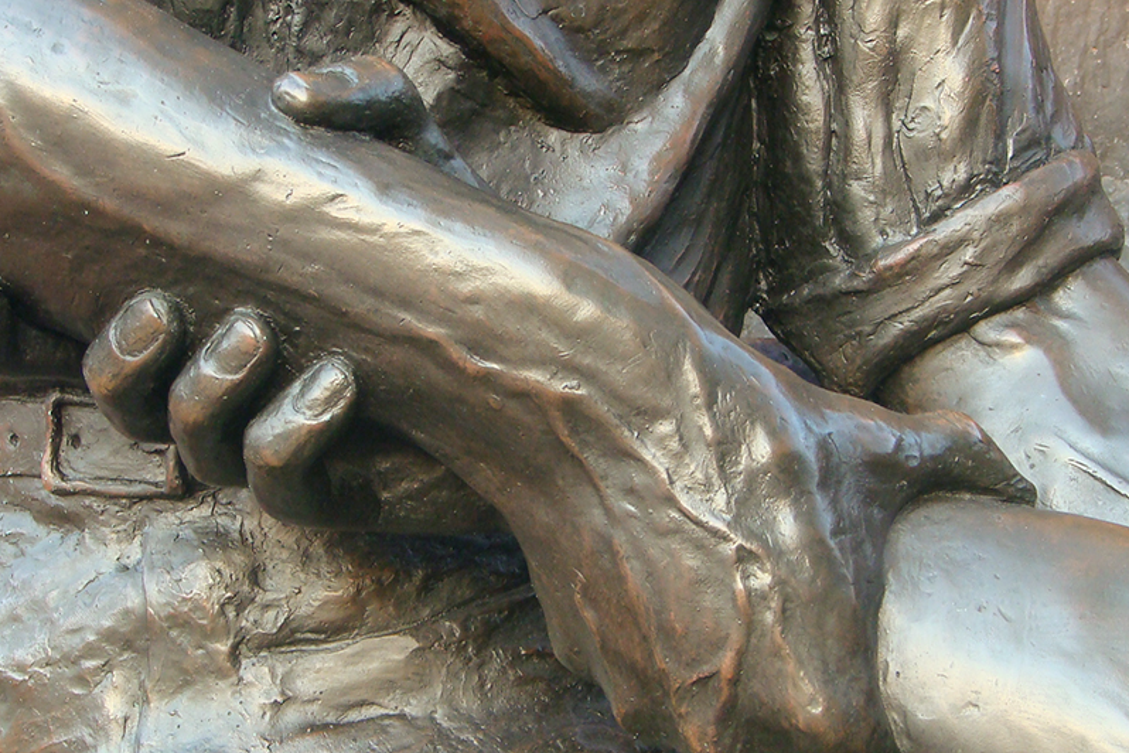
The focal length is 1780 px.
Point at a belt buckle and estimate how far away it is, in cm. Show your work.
Pixel: (103, 456)
Edge pixels: (47, 432), (187, 490)
Apparent size = √((187 − 47)² + (490 − 432)²) = 152 px
True size ≈ 6.0 cm
Depth = focal length × true size ÷ apparent size = 1780 × 6.0 ÷ 152 = 70.3 cm
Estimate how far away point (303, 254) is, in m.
0.587
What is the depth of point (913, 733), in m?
0.563
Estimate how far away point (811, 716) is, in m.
0.554
